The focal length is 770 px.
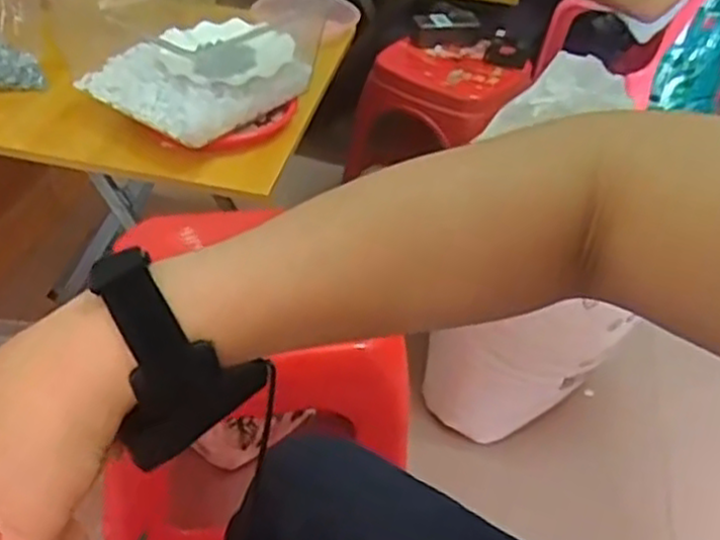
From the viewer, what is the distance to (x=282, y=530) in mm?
599

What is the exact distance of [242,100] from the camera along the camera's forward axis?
41.12 inches

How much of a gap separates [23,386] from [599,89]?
1060 millimetres

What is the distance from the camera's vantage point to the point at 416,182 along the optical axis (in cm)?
33.8

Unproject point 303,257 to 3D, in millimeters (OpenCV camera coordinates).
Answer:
(-23, -5, 318)

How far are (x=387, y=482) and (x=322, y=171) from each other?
1438 millimetres

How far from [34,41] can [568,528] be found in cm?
120.8

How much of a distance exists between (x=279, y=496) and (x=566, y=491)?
3.008 feet

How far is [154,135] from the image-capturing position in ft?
3.398

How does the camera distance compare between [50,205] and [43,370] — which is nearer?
[43,370]

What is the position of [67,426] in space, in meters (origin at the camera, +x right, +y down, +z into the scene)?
(-0.113, 0.060, 0.291)

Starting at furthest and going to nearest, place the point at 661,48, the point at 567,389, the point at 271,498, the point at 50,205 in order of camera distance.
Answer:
the point at 661,48, the point at 50,205, the point at 567,389, the point at 271,498

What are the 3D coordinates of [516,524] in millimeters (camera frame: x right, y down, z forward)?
(272, 446, 1395)

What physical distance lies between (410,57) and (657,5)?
0.560 meters

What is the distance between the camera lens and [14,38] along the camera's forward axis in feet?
3.723

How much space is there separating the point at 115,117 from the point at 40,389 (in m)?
0.824

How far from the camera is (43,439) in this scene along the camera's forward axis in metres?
0.290

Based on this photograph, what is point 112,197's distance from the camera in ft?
4.103

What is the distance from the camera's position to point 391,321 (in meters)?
0.336

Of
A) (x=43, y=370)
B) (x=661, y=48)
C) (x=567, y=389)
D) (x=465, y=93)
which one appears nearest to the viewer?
(x=43, y=370)

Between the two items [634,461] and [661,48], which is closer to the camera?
[634,461]

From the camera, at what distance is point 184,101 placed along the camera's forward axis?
1018 millimetres
